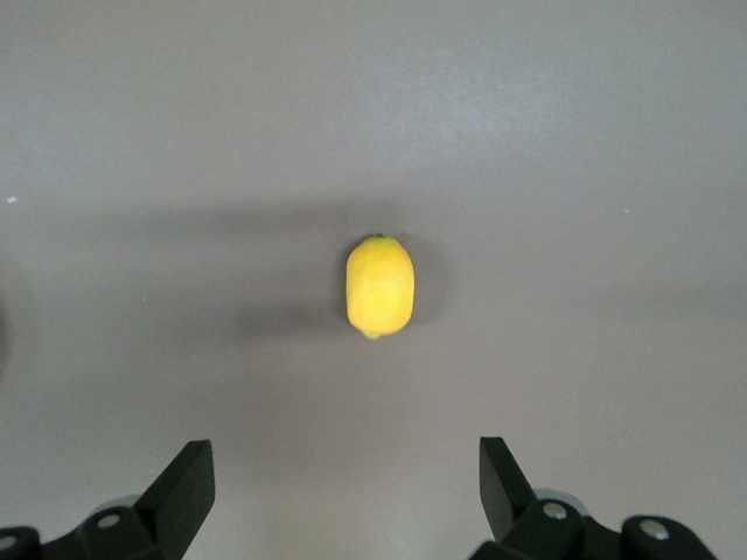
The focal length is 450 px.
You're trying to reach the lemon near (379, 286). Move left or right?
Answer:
right
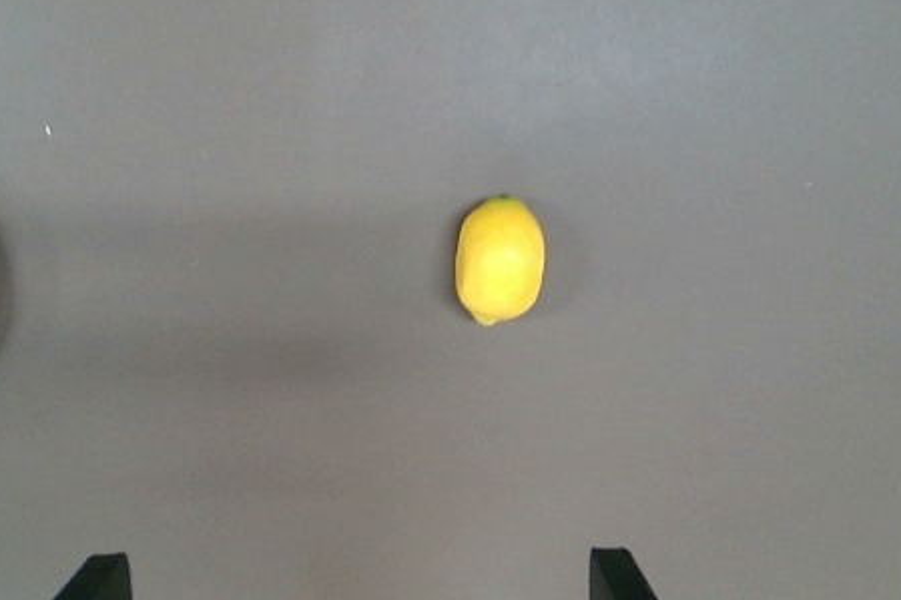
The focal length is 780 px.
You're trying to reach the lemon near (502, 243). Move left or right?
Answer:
right
